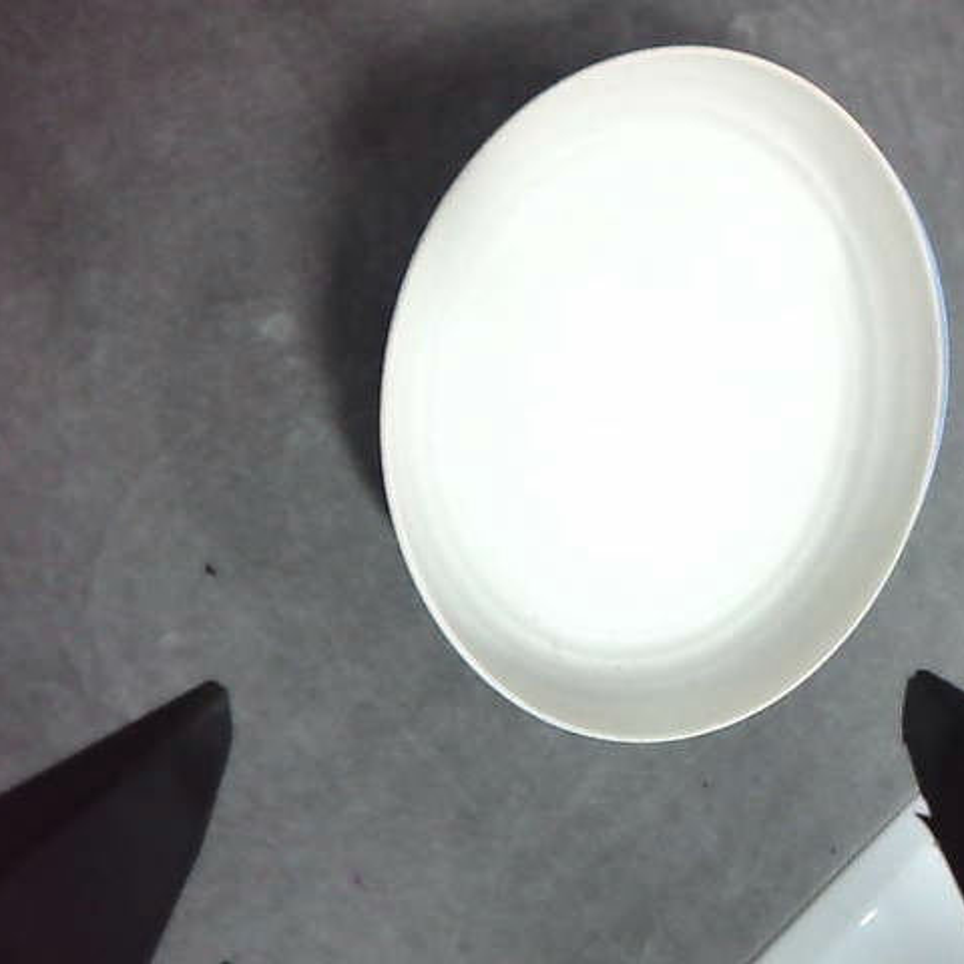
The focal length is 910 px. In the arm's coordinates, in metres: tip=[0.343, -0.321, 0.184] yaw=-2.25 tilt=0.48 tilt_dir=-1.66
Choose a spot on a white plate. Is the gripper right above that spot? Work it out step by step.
White plate: at (669, 392)
Spot straight below the gripper: (362, 533)
Error right in the picture ≈ 0.099 m
Error up in the picture ≈ 0.041 m
Picture right, in the arm's axes = (cos(yaw), sin(yaw)) = (cos(-2.25), sin(-2.25)) = (-0.628, -0.778)
Picture up, in the arm's axes = (-sin(yaw), cos(yaw)) = (0.778, -0.628)
Move = error right · picture right + error up · picture up = 0.099 · (-0.628, -0.778) + 0.041 · (0.778, -0.628) = (-0.030, -0.103) m
Target = tip + move = (0.343, -0.321) + (-0.030, -0.103) = (0.313, -0.424) m
Length of the move = √((-0.030)² + (-0.103)²) = 0.107 m
Lined up (within 0.02 m)? 0.107 ≥ 0.02, so no
